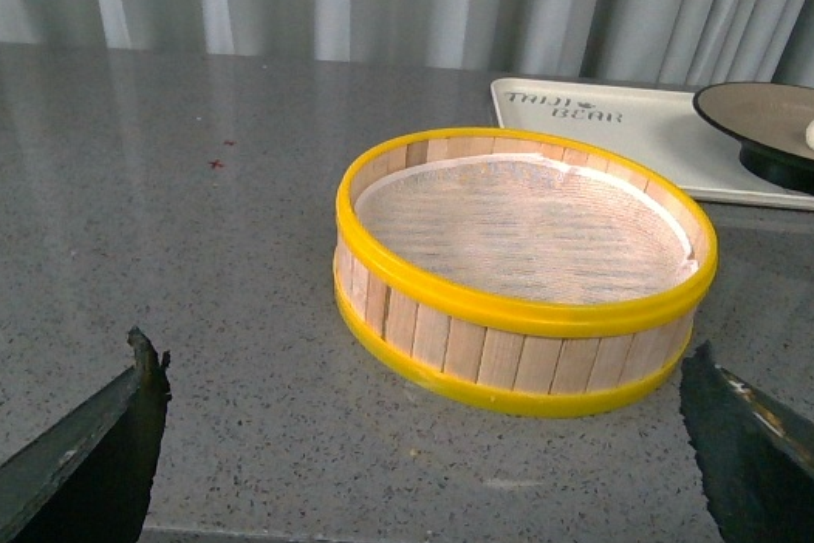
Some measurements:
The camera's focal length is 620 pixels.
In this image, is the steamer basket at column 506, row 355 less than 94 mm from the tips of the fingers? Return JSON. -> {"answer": false}
